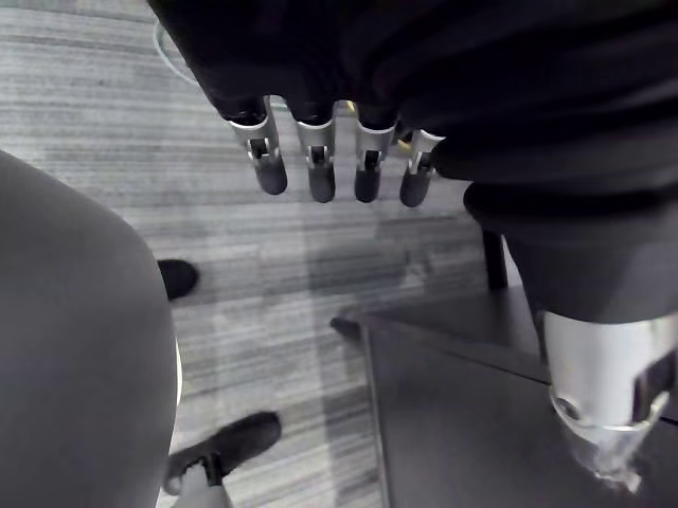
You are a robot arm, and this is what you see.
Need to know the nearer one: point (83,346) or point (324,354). point (83,346)
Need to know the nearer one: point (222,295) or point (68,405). point (68,405)
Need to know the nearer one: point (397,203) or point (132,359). point (132,359)
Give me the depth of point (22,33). 46.9 cm
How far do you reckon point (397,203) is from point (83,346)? 66.8 cm
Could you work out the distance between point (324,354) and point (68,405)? 53.9 cm
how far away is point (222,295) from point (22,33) 49.8 cm
